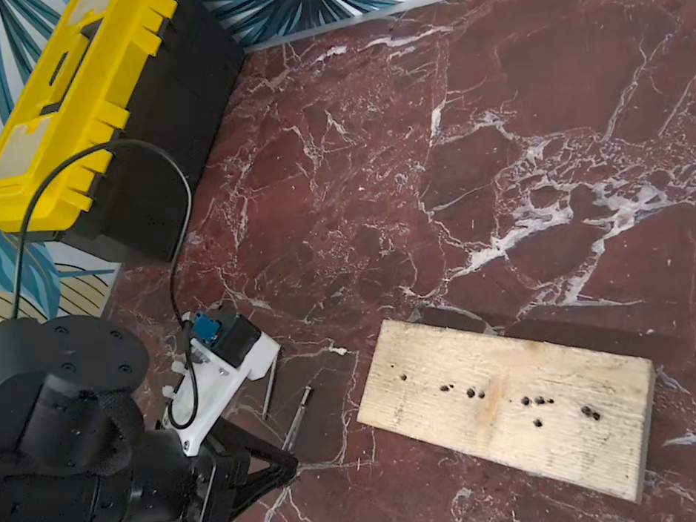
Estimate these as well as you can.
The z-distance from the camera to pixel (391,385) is 0.386 m.
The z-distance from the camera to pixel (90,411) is 0.270 m.
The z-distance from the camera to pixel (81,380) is 0.266 m.
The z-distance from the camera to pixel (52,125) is 0.580 m.
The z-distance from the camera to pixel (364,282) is 0.491 m.
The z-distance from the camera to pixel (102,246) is 0.660 m.
